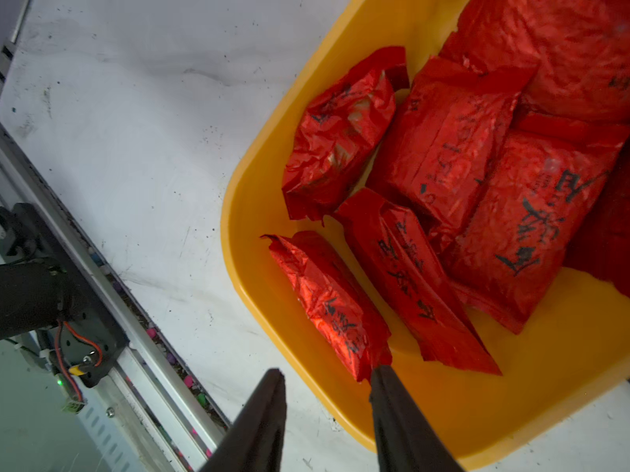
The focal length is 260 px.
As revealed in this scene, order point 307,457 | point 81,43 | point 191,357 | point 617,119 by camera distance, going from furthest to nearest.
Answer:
point 81,43, point 191,357, point 307,457, point 617,119

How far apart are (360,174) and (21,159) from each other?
402mm

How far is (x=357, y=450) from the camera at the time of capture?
0.639ft

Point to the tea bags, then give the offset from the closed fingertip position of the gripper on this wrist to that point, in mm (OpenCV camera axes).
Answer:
(527, 213), offset (94, -59, 22)

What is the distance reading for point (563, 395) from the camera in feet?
0.309

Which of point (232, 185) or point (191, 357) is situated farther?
point (191, 357)

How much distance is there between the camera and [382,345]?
0.456 feet

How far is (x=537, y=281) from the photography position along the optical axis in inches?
4.70

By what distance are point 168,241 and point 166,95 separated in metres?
0.119

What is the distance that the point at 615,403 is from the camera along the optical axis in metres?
0.139

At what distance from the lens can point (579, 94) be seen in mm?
103

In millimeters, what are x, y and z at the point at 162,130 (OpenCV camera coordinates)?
(-134, -87, 238)

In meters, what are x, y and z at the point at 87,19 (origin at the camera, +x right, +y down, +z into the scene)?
(-0.220, -0.196, 0.262)

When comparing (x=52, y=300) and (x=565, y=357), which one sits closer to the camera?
(x=565, y=357)

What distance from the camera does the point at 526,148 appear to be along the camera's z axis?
4.59 inches

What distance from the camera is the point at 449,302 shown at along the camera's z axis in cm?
12.5

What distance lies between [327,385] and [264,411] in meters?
0.062

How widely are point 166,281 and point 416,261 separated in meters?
0.222
